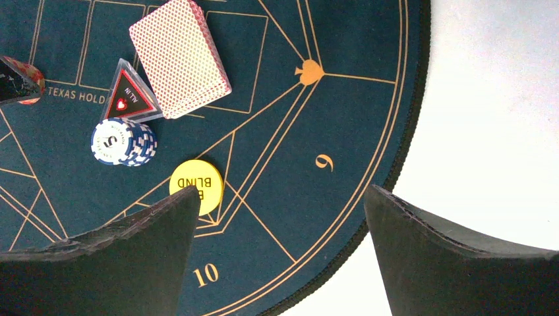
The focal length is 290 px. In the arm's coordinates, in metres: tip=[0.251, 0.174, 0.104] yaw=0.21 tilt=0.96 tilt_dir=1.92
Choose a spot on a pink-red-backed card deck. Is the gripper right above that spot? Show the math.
Pink-red-backed card deck: at (169, 34)
Spot straight below the gripper: (304, 186)
Offset right in the image: about -0.115 m
Offset up in the image: about 0.136 m
Image right, in the arm's axes = (cos(yaw), sin(yaw)) = (cos(0.21), sin(0.21)) = (0.978, 0.208)
Image up, in the arm's axes = (-sin(yaw), cos(yaw)) = (-0.208, 0.978)
Move = offset right * image right + offset up * image up = -0.115 * (0.978, 0.208) + 0.136 * (-0.208, 0.978) = (-0.141, 0.109) m
Target = tip + move = (0.251, 0.174) + (-0.141, 0.109) = (0.110, 0.283) m
Distance to move = sqrt((-0.141)^2 + 0.109^2) = 0.178 m
Lined up (within 0.02 m)? 0.178 >= 0.02, so no
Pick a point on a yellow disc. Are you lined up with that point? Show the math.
Yellow disc: at (196, 174)
Spot straight below the gripper: (304, 186)
Offset right in the image: about -0.095 m
Offset up in the image: about 0.012 m
Image right, in the arm's axes = (cos(yaw), sin(yaw)) = (cos(0.21), sin(0.21)) = (0.978, 0.208)
Image up, in the arm's axes = (-sin(yaw), cos(yaw)) = (-0.208, 0.978)
Move = offset right * image right + offset up * image up = -0.095 * (0.978, 0.208) + 0.012 * (-0.208, 0.978) = (-0.095, -0.008) m
Target = tip + move = (0.251, 0.174) + (-0.095, -0.008) = (0.156, 0.166) m
Distance to move = sqrt((-0.095)^2 + (-0.008)^2) = 0.095 m
Lined up (within 0.02 m)? 0.095 >= 0.02, so no
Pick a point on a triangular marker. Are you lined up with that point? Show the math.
Triangular marker: at (130, 103)
Spot straight below the gripper: (304, 186)
Offset right in the image: about -0.159 m
Offset up in the image: about 0.078 m
Image right, in the arm's axes = (cos(yaw), sin(yaw)) = (cos(0.21), sin(0.21)) = (0.978, 0.208)
Image up, in the arm's axes = (-sin(yaw), cos(yaw)) = (-0.208, 0.978)
Move = offset right * image right + offset up * image up = -0.159 * (0.978, 0.208) + 0.078 * (-0.208, 0.978) = (-0.172, 0.043) m
Target = tip + move = (0.251, 0.174) + (-0.172, 0.043) = (0.079, 0.217) m
Distance to move = sqrt((-0.172)^2 + 0.043^2) = 0.177 m
Lined up (within 0.02 m)? 0.177 >= 0.02, so no
